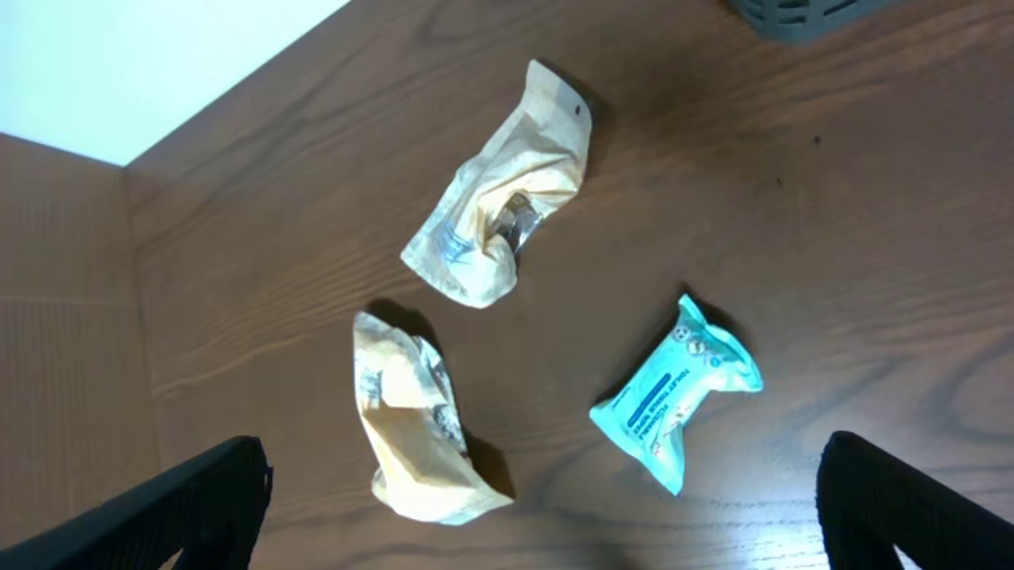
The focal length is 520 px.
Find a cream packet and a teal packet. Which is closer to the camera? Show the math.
Cream packet: at (515, 182), depth ~ 41.7 cm
Teal packet: at (699, 363), depth ~ 35.2 cm
Comparison: 35.2 < 41.7
Answer: teal packet
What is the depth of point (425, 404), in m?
0.478
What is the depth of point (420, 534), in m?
0.486
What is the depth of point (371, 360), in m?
0.454
